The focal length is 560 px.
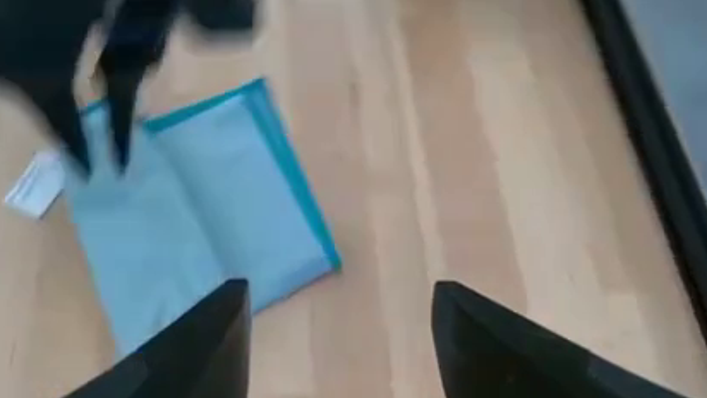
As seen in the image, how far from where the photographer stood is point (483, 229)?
39.8 centimetres

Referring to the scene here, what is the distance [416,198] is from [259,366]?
16.0 cm

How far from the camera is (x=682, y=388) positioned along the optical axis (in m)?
0.356

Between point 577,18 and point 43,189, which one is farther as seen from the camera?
point 577,18

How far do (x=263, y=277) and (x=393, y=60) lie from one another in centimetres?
20.9

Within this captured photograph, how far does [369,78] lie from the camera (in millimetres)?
454

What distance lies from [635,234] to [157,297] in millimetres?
327

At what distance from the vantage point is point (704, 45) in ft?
5.074

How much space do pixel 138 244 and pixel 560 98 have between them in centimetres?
33.5

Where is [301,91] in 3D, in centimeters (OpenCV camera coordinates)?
(-4.3, -8.5, 44.5)

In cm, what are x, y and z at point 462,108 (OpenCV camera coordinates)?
(8.1, -6.8, 44.4)

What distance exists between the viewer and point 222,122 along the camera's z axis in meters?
0.427

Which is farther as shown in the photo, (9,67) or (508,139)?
(508,139)

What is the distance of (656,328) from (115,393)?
1.261 feet

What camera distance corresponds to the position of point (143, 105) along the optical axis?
1.414 feet

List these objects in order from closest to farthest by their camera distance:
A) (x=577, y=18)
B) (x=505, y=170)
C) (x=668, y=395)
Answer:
(x=668, y=395) < (x=505, y=170) < (x=577, y=18)

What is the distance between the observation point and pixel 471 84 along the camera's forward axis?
0.454 m

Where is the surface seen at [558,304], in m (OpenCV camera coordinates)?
(0.131, 0.069, 0.376)

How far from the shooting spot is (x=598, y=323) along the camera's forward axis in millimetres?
372

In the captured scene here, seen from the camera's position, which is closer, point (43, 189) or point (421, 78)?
point (43, 189)

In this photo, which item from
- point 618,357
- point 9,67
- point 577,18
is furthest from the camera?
point 577,18

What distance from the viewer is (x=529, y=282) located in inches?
15.03

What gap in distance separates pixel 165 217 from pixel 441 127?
8.51 inches
